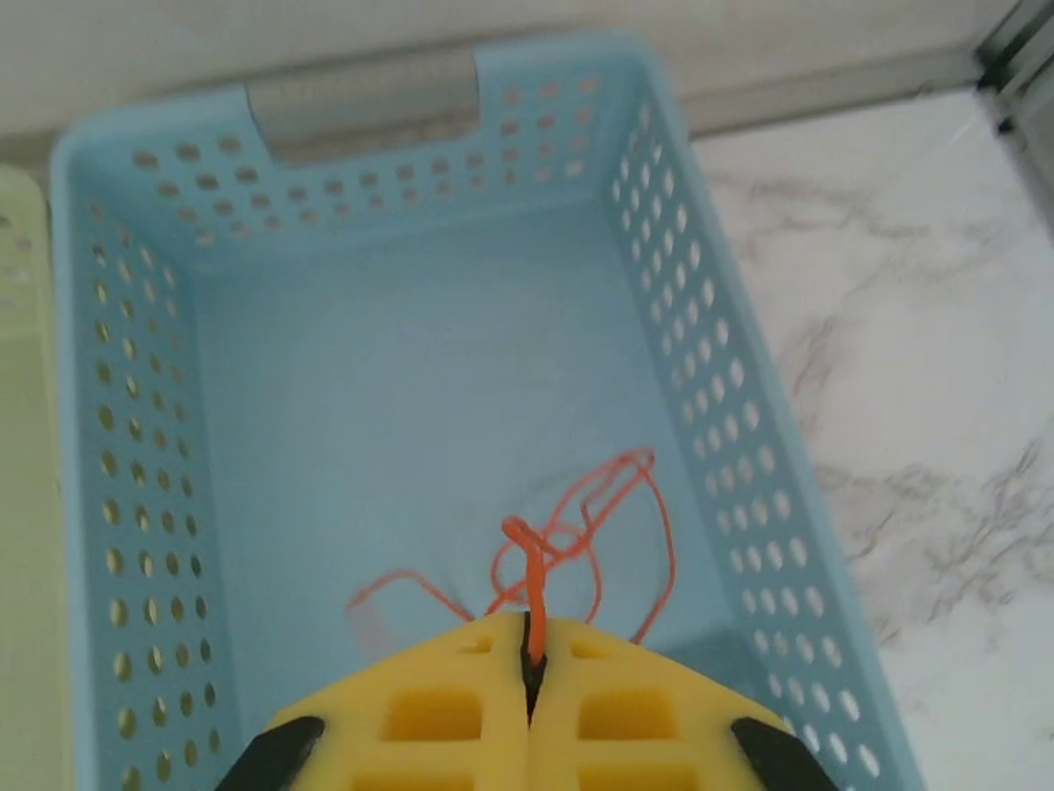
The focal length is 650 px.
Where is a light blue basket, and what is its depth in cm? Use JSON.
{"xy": [335, 363], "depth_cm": 27.8}
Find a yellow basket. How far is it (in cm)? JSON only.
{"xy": [35, 724], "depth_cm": 23.6}
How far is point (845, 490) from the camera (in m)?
0.28
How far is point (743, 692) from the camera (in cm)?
24.7
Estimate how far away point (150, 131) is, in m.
0.22
